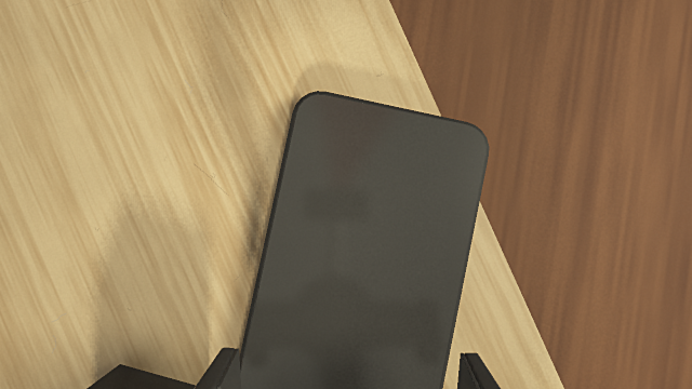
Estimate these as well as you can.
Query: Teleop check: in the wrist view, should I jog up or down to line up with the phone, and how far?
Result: up: 0.033 m
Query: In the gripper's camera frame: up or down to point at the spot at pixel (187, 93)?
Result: up
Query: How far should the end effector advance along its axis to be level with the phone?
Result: 0.029 m
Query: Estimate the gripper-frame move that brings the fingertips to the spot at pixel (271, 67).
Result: left: 0.031 m; up: 0.101 m; forward: 0.053 m
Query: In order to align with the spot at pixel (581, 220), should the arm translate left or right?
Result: right
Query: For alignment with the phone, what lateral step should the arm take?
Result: right: 0.005 m
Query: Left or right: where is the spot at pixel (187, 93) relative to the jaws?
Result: left
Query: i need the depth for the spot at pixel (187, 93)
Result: 0.142 m
